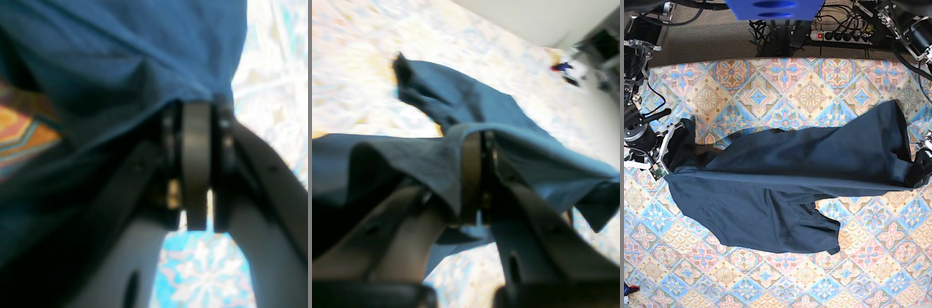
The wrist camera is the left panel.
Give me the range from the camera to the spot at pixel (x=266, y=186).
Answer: about 7.4 cm
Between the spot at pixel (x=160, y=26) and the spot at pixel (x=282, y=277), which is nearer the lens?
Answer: the spot at pixel (x=282, y=277)
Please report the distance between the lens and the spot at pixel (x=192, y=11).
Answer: about 21.3 cm
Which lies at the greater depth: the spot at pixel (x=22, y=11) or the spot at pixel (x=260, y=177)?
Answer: the spot at pixel (x=22, y=11)
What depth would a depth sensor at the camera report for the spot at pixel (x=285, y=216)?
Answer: about 6.4 cm
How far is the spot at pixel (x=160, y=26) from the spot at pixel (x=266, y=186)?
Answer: about 15.6 cm
